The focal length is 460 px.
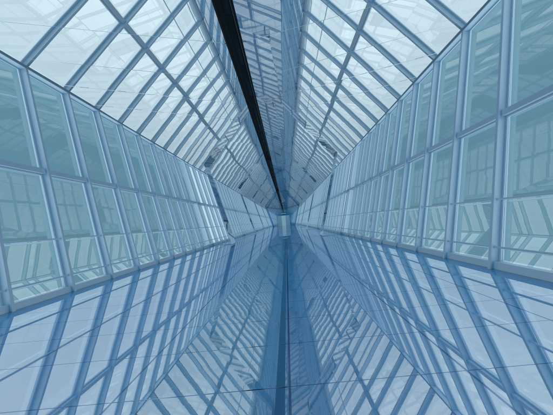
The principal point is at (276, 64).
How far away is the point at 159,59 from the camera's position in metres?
8.24

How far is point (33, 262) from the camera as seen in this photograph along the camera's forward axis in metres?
29.8

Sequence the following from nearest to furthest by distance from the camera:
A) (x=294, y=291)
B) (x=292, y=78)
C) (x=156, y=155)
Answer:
(x=294, y=291) → (x=292, y=78) → (x=156, y=155)

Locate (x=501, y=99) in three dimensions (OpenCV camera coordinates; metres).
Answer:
(3.62, 0.55, 7.33)

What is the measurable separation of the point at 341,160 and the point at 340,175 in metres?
0.79

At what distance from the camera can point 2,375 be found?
10.9 ft

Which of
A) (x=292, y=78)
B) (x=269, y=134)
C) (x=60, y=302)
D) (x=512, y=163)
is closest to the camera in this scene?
(x=60, y=302)

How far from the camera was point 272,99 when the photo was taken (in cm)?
1082

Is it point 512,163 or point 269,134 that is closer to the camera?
point 269,134

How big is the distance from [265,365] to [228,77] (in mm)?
6116

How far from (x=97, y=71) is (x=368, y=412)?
852 cm

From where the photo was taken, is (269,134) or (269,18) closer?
(269,18)

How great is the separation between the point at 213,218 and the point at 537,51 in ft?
101

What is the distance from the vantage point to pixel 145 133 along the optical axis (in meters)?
17.0

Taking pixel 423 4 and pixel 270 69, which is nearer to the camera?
pixel 423 4

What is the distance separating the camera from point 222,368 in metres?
3.04

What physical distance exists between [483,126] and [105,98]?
8954mm

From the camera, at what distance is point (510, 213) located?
28423mm

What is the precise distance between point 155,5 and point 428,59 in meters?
7.74

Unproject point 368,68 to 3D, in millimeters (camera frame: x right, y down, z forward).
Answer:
(2148, 80, 10669)

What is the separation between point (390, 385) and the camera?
2.47m

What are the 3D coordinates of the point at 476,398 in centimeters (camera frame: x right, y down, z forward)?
(97, 161, 221)

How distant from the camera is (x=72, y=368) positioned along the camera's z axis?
11.0 feet
